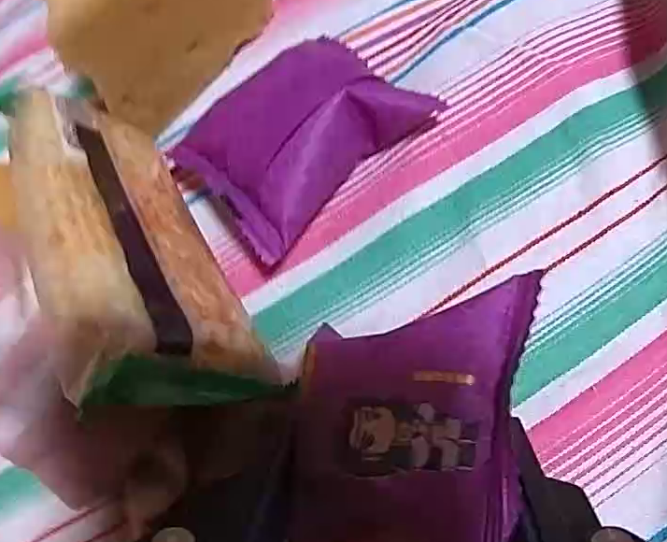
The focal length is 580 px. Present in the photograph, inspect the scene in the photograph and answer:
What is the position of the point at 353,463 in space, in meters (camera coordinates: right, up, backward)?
(0.003, -0.035, -0.102)

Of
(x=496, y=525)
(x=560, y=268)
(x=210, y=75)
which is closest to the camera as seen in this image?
(x=496, y=525)

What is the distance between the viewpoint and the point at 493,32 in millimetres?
168

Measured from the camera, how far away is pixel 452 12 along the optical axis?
0.179 m

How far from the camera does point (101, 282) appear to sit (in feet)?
0.349

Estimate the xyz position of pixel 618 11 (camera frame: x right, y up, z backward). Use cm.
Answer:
(9.3, 8.8, -16.1)

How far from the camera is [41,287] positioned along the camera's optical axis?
0.349 ft

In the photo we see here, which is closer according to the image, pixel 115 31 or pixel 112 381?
pixel 112 381

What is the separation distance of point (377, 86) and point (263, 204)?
0.143 feet

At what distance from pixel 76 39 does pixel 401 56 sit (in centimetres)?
10.3

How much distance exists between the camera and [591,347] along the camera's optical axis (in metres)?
0.128

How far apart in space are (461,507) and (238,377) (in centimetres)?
5.3

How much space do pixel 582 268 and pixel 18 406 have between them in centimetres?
13.9

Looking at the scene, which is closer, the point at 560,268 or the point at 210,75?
the point at 560,268

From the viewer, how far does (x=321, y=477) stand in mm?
104

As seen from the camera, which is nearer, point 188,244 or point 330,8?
point 188,244

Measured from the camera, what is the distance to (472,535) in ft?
0.291

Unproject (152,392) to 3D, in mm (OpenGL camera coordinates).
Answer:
(-36, -24, -109)

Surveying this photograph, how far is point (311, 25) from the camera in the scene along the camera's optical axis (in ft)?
0.637

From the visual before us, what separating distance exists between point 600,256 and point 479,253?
0.032 metres

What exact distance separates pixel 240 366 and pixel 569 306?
8.0 cm

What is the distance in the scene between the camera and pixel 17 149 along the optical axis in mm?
124

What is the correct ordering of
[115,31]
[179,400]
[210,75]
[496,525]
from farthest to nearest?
[210,75], [115,31], [179,400], [496,525]
